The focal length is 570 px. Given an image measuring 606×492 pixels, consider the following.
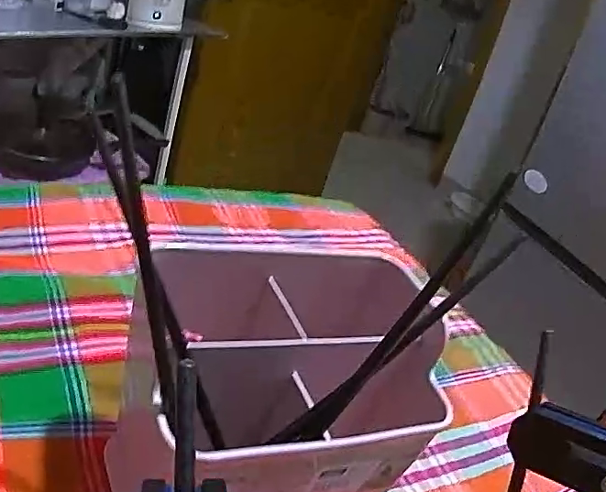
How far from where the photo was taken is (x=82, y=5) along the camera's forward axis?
53.85 inches

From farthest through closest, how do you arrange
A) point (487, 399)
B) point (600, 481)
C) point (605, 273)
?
1. point (605, 273)
2. point (487, 399)
3. point (600, 481)

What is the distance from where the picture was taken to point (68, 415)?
0.302 meters

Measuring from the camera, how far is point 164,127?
62.17 inches

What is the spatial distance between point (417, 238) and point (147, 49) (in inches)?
57.89

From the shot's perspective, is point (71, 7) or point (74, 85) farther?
point (74, 85)

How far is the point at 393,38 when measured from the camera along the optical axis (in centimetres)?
364.9

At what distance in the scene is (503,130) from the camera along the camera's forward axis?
2.988 m

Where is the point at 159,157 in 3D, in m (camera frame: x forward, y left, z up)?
(1.600, 0.409, 0.267)

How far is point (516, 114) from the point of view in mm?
2915

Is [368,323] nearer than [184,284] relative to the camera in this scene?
No

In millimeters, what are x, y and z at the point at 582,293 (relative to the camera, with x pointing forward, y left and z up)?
(1170, -641, -79)

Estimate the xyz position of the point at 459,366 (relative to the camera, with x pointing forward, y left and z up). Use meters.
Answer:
(0.488, -0.144, -0.103)

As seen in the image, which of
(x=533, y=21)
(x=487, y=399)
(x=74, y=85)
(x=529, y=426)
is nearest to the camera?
(x=529, y=426)

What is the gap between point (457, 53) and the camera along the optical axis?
12.968ft

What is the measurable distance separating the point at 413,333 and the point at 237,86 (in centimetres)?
162.0

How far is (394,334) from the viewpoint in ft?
0.770

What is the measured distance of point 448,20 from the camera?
3.898 meters

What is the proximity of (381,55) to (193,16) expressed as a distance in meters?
2.282

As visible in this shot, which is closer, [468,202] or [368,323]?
[368,323]

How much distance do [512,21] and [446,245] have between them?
1357mm

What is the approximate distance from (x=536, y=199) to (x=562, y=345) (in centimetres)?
33.8

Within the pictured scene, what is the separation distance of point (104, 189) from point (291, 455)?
17.04 inches
